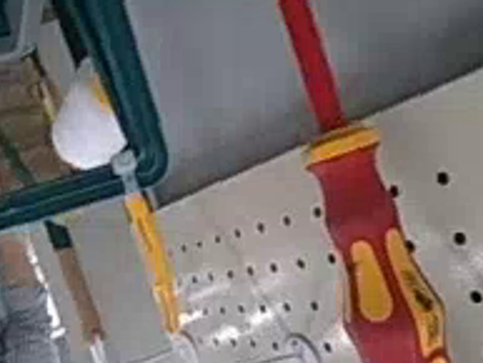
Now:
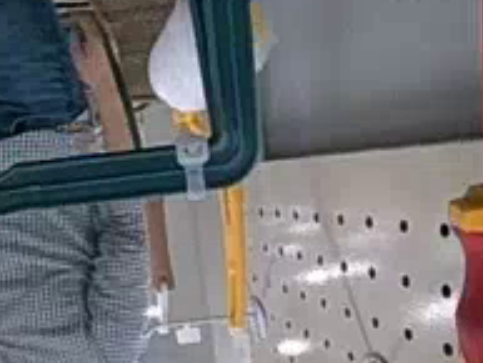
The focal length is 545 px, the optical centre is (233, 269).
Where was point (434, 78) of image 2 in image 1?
[280, 106]
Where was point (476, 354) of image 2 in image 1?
[343, 242]
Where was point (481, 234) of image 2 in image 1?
[322, 162]
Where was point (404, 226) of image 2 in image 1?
[287, 221]
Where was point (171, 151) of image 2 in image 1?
[105, 168]
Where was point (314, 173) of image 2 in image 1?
[206, 203]
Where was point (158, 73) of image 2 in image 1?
[66, 141]
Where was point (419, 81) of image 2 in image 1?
[270, 111]
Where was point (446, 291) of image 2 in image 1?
[332, 259]
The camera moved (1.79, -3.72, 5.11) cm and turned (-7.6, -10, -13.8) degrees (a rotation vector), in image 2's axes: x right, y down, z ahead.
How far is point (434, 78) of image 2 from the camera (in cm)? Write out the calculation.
In image 1: (280, 106)
Lens distortion: small
With the camera's turn undone = (280, 106) rotated by (7.6, 10, 13.8) degrees = (433, 46)
Parallax in y = 46 − 78 = -32 px
Pixels from centre = 46 − 269 = -223 px
Depth = (focal length × move down − pixels from centre × move ahead) ÷ parallax = (545 × (-3.72) − (-223) × 5.11) ÷ (-32) = (-2027.4 − (-1139.53)) ÷ (-32) = -887.87 ÷ (-32) = 27.7 cm
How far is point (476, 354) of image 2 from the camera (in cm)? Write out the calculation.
In image 1: (343, 242)
Lens distortion: small
With the camera's turn undone = (343, 242) rotated by (7.6, 10, 13.8) degrees = (461, 207)
Parallax in y = 207 − 354 = -147 px
Pixels from centre = 207 − 269 = -62 px
Depth = (focal length × move down − pixels from centre × move ahead) ÷ parallax = (545 × (-3.72) − (-62) × 5.11) ÷ (-147) = (-2027.4 − (-316.82)) ÷ (-147) = -1710.58 ÷ (-147) = 11.6 cm
